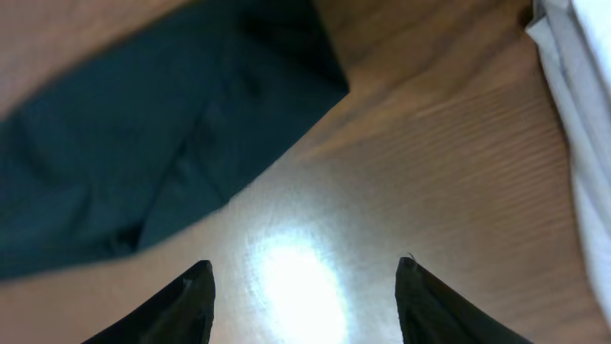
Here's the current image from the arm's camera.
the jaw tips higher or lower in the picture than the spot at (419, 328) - higher
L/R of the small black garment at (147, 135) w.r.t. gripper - left
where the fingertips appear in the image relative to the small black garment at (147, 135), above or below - below
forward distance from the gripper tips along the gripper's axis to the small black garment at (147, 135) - 10.7 centimeters
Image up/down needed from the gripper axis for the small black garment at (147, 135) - up
